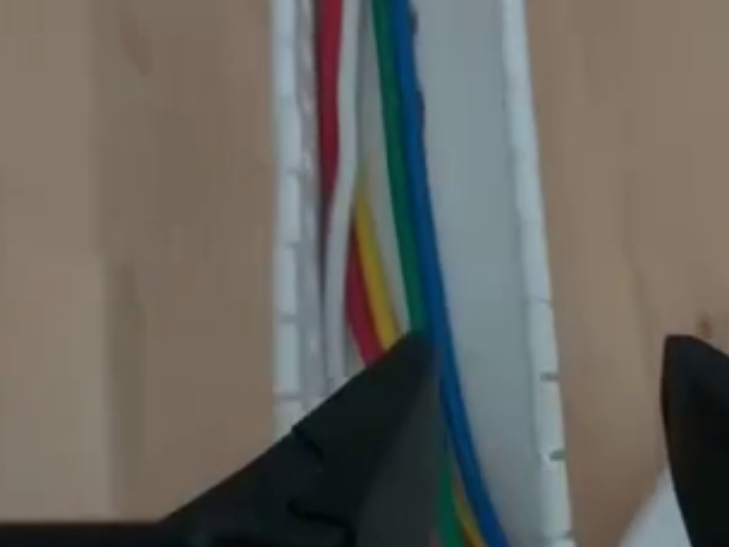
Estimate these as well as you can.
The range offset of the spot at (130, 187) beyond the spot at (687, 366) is 5.1 inches.
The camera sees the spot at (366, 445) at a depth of 2.9 inches.
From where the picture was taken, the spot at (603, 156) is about 7.9 inches away.
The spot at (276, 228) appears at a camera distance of 8.2 inches.
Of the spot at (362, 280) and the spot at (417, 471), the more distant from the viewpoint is the spot at (362, 280).
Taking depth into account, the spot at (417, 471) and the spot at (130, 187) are 6.1 inches apart.
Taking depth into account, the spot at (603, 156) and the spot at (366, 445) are 5.9 inches apart.
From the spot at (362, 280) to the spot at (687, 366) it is 4.7 inches.
